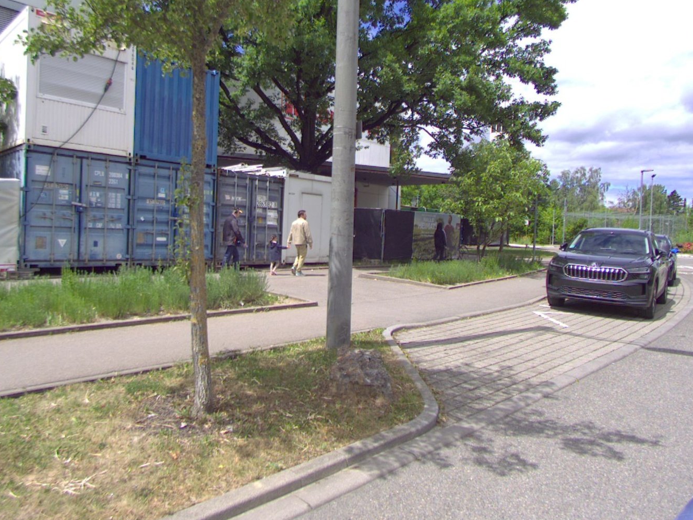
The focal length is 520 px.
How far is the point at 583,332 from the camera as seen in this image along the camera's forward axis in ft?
27.0

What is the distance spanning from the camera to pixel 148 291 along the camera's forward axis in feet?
24.4

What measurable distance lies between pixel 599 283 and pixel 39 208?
1142cm

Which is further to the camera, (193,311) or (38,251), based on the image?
(38,251)

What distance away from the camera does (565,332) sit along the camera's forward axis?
323 inches

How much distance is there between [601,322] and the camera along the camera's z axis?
9.32 metres

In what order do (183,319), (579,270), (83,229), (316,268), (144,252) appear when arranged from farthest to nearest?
(316,268) → (144,252) → (83,229) → (579,270) → (183,319)

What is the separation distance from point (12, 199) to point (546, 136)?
16908 millimetres

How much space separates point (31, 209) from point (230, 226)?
174 inches

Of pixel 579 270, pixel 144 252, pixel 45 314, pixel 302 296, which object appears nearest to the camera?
pixel 45 314

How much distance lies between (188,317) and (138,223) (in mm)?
6211

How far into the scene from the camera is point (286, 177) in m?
15.8

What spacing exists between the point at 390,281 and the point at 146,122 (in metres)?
7.15

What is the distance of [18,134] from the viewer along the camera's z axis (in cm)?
1056

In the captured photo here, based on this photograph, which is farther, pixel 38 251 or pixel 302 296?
pixel 38 251

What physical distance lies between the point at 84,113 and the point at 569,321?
10.7 metres

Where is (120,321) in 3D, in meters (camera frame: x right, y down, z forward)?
(-2.90, 0.76, 6.42)

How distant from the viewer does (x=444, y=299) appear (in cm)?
1061

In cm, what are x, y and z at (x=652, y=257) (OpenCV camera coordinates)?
(557, -7, 1011)

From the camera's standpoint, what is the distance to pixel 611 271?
10109mm

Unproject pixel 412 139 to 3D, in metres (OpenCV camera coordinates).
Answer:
(2.19, -3.92, 17.69)

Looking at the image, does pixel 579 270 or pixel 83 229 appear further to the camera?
pixel 83 229

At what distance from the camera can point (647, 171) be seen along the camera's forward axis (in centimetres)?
3224
